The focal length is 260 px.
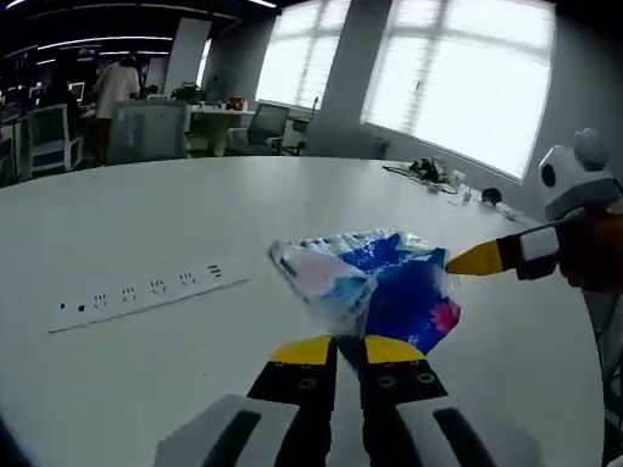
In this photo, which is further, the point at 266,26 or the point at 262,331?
the point at 266,26

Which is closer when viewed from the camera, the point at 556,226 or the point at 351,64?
the point at 556,226

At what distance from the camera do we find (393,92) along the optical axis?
2192mm

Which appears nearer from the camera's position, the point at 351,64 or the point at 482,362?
the point at 482,362

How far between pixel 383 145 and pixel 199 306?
2.409 meters

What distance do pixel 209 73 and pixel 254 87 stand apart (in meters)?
2.429

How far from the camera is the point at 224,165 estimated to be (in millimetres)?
758

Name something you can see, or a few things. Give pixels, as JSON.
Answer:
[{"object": "blue-and-white plastic tissue pack", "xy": [372, 283]}]

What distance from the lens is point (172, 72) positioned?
3913mm

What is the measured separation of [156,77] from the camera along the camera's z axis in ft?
13.375

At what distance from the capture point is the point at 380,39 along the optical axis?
2064mm

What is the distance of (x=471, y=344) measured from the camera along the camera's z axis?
27.0 centimetres

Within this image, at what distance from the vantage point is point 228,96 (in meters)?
4.537

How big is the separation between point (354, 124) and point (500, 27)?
185.7cm

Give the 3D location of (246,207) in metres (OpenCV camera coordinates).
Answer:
(-0.134, -0.051, 0.518)

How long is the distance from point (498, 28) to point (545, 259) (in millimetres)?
2514

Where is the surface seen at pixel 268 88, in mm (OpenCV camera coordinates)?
(-753, -2292, 3618)

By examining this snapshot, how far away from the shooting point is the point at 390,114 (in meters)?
2.264
